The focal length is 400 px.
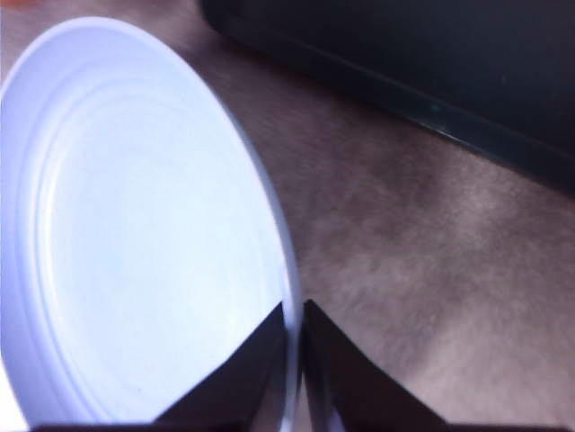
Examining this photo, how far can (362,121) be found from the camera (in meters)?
0.167

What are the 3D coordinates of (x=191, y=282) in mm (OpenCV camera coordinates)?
(-40, 26, 159)

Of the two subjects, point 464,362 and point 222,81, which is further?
point 222,81

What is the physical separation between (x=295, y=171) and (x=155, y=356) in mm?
100

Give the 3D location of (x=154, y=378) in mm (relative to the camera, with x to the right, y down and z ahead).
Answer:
(-60, 70, 175)

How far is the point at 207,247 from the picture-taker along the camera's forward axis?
0.476 feet

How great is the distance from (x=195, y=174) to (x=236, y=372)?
0.087 meters

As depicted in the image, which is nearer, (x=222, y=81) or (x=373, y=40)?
(x=373, y=40)

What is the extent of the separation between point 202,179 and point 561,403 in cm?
14.7

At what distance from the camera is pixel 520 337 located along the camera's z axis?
0.144 m

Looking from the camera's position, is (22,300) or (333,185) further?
(22,300)

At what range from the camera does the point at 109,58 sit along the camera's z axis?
0.155m

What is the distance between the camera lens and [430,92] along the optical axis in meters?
0.150

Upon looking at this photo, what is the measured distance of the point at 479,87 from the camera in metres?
0.143

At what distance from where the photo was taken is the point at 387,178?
0.163 meters

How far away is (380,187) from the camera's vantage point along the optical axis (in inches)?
6.49

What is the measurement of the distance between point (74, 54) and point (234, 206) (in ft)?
0.311

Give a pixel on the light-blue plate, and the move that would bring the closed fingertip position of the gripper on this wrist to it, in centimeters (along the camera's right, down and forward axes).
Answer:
(136, 226), offset (-6.9, -2.5, 5.0)
